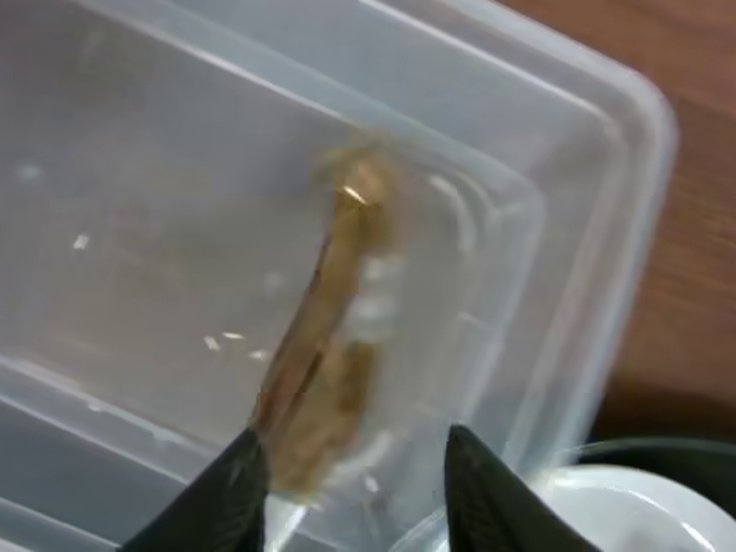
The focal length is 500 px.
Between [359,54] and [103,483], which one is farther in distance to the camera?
[103,483]

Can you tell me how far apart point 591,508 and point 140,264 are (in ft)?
0.784

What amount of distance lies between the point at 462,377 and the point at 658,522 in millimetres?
113

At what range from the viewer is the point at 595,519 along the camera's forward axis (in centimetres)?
23.5

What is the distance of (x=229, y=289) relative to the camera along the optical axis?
0.752ft

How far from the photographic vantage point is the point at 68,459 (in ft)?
0.720

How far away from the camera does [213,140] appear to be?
0.233 metres

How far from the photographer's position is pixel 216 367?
0.742ft

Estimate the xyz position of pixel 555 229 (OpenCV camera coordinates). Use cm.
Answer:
(8.8, -2.2, 23.6)

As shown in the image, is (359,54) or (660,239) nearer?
(359,54)

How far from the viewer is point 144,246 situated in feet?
0.746

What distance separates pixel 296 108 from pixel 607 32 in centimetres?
16.7

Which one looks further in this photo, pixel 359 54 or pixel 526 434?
pixel 526 434

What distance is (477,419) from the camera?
0.772ft

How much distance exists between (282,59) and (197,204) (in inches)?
3.06

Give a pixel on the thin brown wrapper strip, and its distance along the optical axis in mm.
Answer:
(321, 331), 231 mm

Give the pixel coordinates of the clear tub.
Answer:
(589, 200)

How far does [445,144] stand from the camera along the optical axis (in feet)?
0.755

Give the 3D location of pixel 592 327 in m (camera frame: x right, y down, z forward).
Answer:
(0.105, 0.024, 0.234)
